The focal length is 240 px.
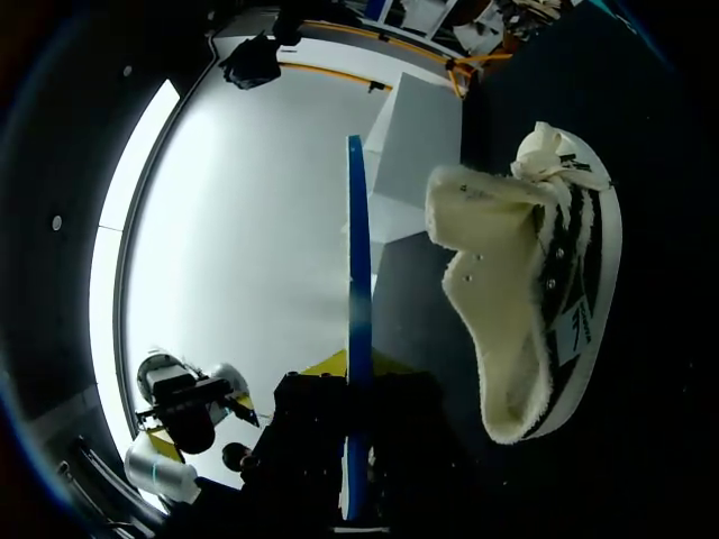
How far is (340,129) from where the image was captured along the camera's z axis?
1.565 meters

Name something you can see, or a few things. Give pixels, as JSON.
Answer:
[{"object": "shoe", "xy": [529, 270]}, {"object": "insole", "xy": [354, 247]}]

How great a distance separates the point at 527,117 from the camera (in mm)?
200

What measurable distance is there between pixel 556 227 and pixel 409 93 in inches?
15.77

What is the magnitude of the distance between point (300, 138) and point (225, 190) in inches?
25.71

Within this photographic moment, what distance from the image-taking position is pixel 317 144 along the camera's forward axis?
1.533 meters

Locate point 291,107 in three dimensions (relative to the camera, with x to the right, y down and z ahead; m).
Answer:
(-0.541, -1.248, 1.489)

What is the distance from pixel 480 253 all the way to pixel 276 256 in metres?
1.471

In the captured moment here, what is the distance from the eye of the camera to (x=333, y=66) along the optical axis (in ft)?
5.216

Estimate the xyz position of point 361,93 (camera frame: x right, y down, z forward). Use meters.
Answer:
(0.001, -1.440, 1.589)

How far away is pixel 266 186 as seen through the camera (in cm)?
146.5

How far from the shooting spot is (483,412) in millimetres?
141

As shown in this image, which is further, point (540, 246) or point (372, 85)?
point (372, 85)

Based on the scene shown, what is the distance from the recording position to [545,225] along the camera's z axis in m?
0.092

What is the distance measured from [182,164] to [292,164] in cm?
91.1

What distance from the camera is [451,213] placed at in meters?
0.150

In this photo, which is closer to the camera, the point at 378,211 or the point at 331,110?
the point at 378,211

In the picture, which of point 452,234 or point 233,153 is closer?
point 452,234
